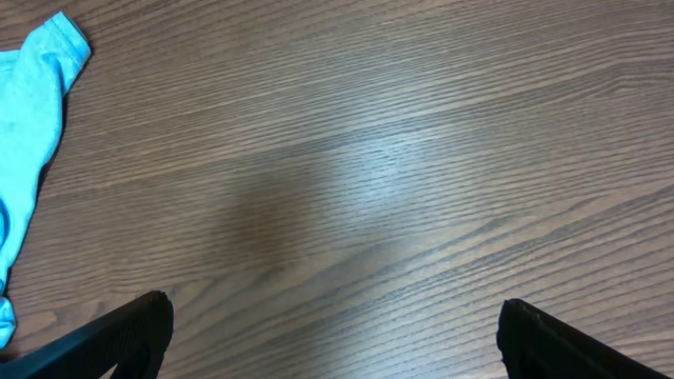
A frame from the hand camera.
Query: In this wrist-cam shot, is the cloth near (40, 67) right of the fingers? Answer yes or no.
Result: no
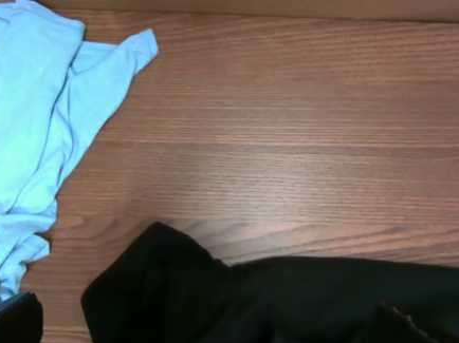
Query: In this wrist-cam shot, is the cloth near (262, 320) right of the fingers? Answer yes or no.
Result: yes
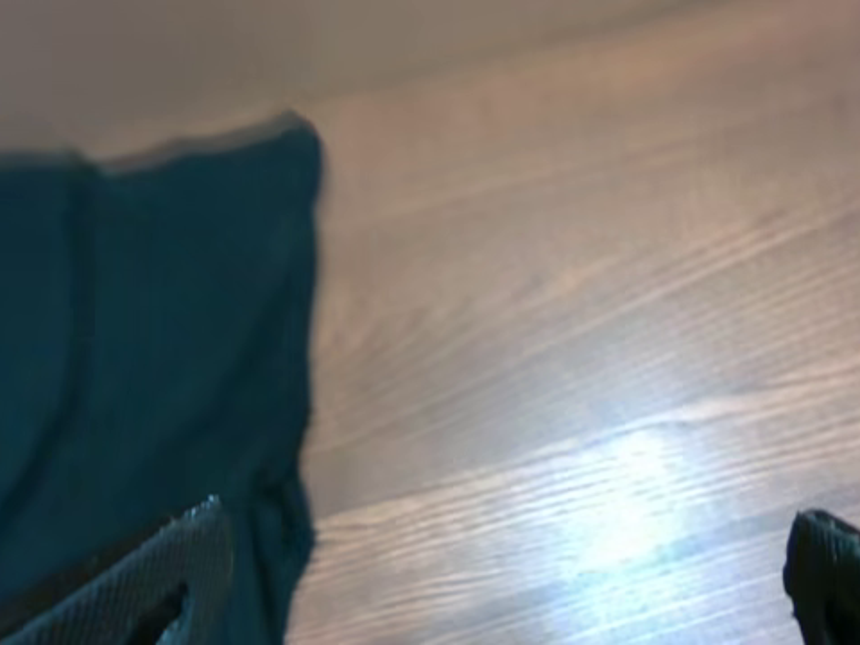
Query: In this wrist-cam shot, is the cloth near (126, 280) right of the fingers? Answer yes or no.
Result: no
